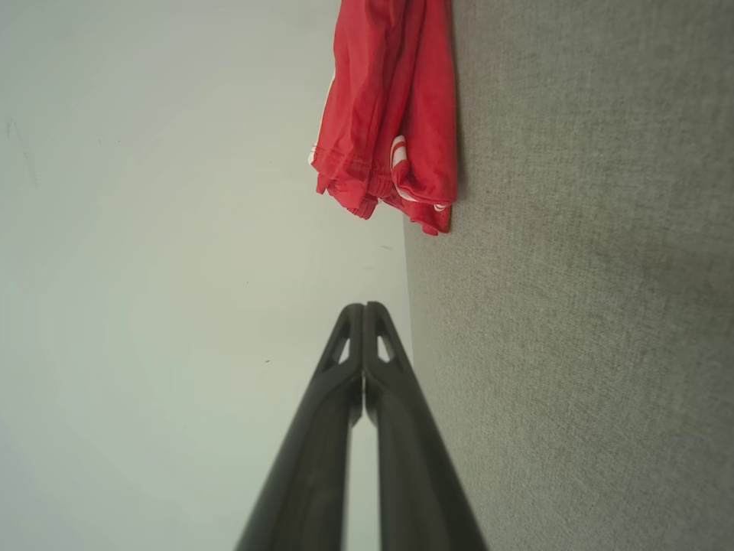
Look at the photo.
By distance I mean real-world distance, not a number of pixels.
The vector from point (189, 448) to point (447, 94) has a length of 79cm.
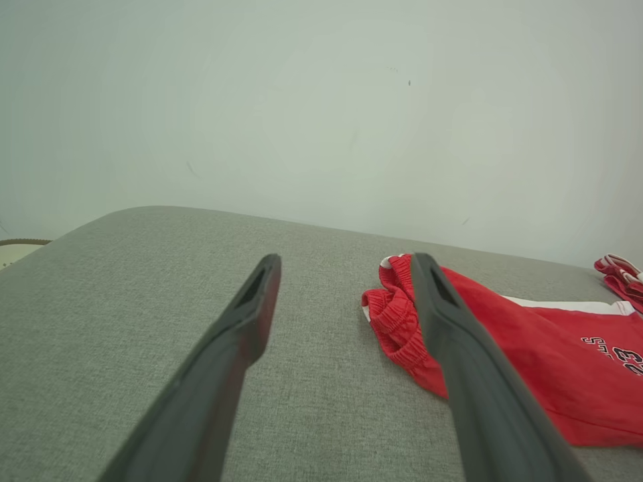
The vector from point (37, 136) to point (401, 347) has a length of 77cm.
